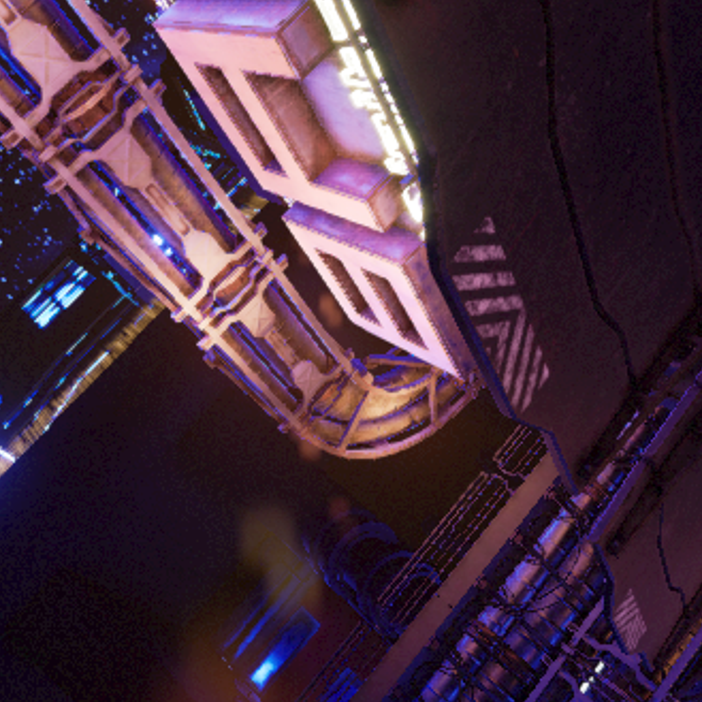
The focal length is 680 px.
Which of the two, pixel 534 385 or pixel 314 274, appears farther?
pixel 314 274

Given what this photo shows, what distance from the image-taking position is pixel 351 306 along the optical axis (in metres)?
14.6

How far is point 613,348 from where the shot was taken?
4.58 m

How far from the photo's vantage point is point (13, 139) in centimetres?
1174

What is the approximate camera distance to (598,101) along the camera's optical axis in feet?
11.3

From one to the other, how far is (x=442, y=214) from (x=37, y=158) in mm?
11461

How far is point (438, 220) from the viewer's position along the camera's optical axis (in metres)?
2.95

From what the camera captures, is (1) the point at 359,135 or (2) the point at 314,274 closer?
(1) the point at 359,135

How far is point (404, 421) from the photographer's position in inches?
901

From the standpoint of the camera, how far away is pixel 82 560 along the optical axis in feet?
228

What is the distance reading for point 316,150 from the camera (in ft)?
35.0

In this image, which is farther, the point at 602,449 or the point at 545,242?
the point at 602,449

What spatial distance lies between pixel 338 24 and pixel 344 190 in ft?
8.55

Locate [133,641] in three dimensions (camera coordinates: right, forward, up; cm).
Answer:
(-2201, 6711, -2924)

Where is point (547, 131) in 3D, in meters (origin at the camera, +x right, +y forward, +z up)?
(0.91, 3.26, 1.02)

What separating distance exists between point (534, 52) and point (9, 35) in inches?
440

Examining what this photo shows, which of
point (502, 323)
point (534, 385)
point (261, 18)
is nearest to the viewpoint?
point (502, 323)

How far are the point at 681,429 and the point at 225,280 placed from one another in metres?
11.5

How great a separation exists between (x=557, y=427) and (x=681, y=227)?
156cm

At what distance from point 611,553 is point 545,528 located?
14.5 m

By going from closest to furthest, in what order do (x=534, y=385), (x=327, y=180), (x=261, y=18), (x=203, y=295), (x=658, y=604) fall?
(x=534, y=385), (x=658, y=604), (x=261, y=18), (x=327, y=180), (x=203, y=295)

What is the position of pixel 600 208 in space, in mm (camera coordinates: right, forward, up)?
(1358, 3829, 779)

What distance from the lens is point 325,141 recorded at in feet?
35.2
